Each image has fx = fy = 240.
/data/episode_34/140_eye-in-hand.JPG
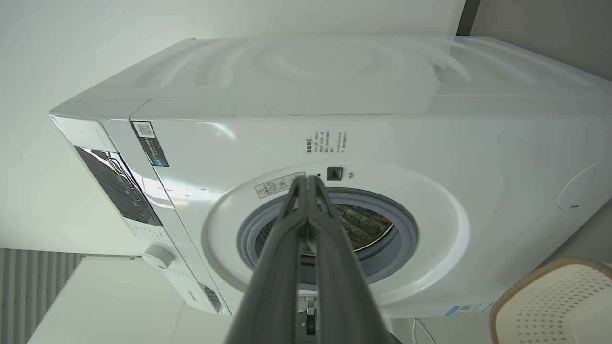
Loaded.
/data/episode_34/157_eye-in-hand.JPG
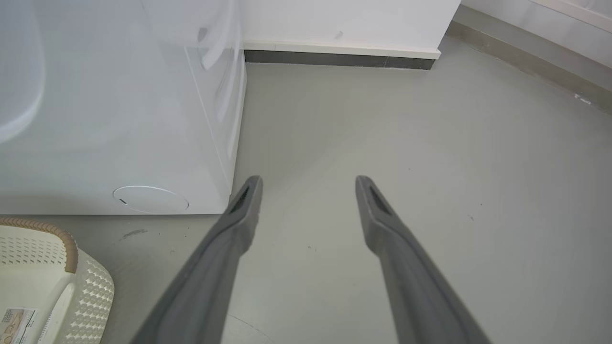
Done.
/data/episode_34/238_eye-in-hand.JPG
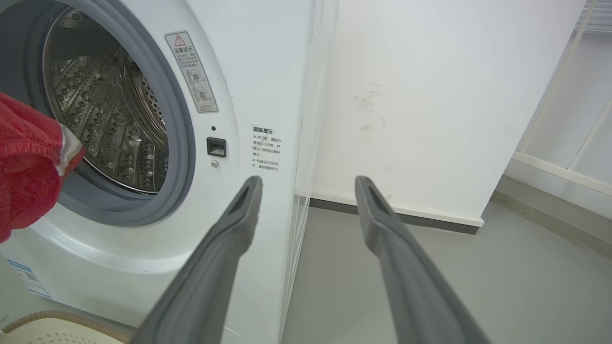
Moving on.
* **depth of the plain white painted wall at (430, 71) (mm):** 732
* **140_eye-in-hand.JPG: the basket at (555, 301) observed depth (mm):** 409
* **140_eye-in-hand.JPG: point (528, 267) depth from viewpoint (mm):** 485
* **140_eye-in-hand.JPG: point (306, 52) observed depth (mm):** 512
